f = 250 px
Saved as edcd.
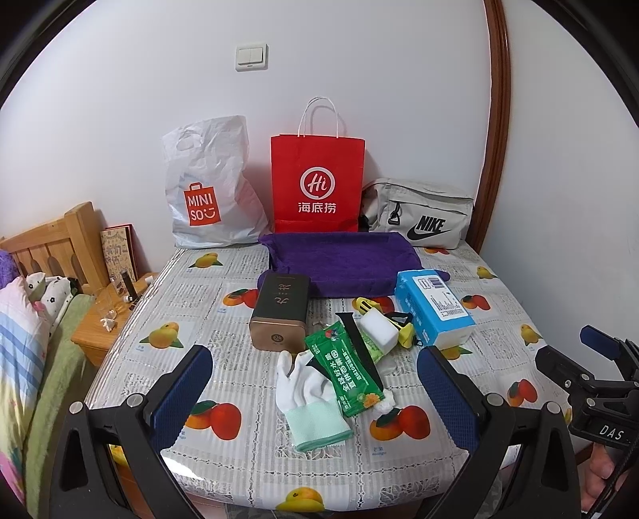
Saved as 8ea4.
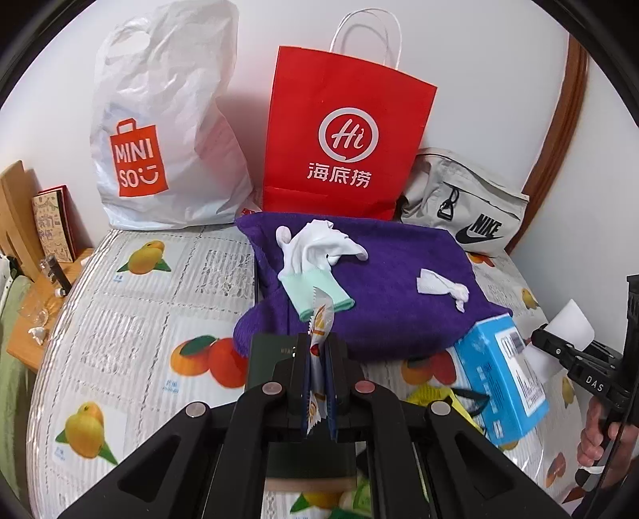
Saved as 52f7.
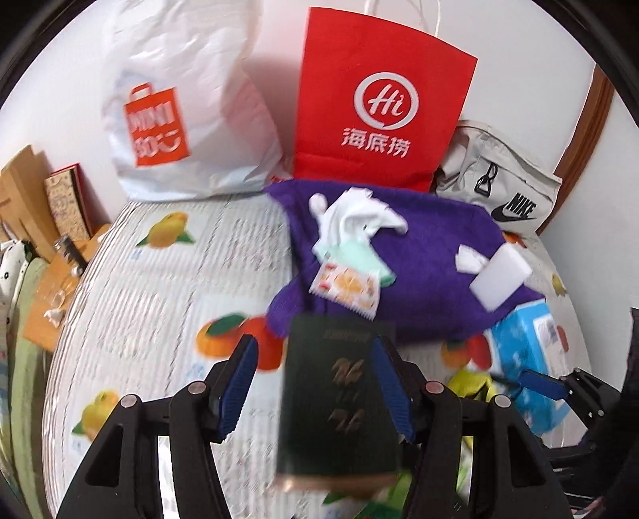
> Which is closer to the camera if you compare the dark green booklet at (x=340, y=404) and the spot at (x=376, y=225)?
dark green booklet at (x=340, y=404)
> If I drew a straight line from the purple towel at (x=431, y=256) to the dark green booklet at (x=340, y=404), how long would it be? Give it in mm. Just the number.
245
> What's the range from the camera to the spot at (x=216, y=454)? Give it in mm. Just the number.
148
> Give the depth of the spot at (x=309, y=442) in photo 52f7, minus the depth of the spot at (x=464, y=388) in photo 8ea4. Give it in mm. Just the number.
-100
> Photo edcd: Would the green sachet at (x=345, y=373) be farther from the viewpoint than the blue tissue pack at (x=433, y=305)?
No
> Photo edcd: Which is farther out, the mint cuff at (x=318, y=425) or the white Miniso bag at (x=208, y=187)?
white Miniso bag
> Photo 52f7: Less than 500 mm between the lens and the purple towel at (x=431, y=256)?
Yes
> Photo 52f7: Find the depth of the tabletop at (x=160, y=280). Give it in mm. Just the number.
231
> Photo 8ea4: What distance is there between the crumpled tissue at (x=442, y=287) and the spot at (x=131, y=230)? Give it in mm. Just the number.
490
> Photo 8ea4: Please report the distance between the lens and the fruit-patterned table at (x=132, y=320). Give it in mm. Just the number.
219
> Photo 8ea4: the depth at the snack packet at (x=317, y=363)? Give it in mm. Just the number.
99
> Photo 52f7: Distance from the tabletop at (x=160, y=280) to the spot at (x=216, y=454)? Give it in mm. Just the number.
186
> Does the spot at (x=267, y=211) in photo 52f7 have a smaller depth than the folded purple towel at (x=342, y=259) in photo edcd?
Yes
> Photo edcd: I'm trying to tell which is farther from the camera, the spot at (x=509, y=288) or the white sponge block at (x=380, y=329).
spot at (x=509, y=288)
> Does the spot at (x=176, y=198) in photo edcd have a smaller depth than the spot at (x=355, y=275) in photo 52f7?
No
